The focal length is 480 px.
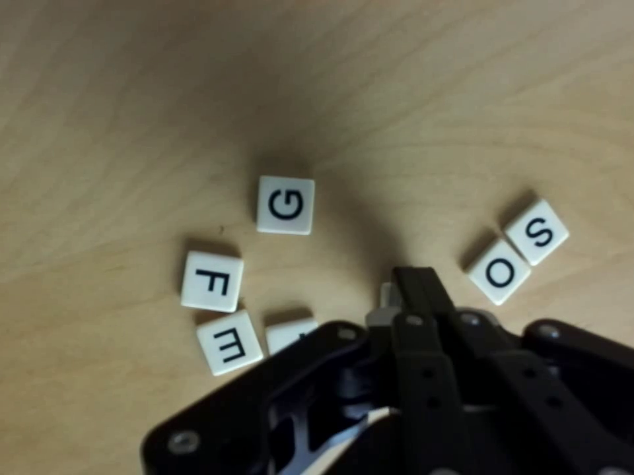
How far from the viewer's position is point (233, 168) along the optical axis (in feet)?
0.534

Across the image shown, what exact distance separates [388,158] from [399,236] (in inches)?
1.11

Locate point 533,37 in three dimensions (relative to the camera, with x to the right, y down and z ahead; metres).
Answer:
(0.076, -0.070, 0.169)

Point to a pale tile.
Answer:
[386,293]

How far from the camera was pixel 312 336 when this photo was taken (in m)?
0.119

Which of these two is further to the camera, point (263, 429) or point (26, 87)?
point (26, 87)

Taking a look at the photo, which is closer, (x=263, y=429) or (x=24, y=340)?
(x=263, y=429)

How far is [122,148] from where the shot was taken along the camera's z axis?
0.158m

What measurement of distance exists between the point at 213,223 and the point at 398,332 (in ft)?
0.249

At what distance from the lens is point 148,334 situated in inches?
6.59

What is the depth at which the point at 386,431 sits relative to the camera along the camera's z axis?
9.0 cm

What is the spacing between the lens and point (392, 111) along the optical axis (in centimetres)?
16.6

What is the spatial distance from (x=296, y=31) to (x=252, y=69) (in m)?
0.019

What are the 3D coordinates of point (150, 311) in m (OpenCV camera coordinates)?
(-0.056, 0.025, 0.166)

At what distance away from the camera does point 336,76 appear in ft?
0.533

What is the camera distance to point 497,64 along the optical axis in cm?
16.8

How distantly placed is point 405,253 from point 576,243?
0.067 metres
